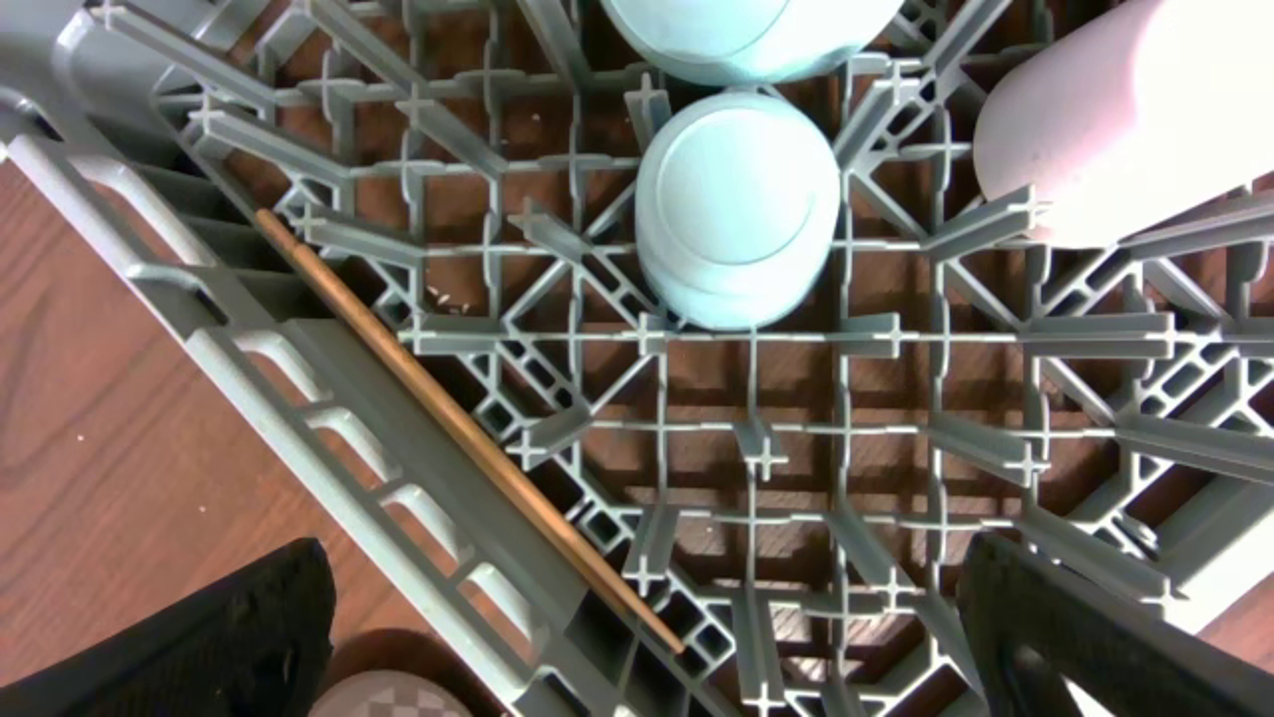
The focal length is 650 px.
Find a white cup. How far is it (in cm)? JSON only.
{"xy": [741, 172], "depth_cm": 17.8}
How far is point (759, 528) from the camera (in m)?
0.290
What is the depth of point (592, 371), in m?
0.291
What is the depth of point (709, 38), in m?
0.212
